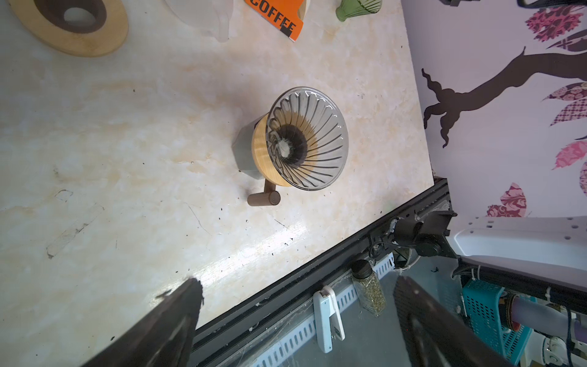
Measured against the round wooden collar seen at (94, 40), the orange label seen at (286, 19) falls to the right in the image.
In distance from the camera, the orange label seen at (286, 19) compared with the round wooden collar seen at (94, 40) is farther.
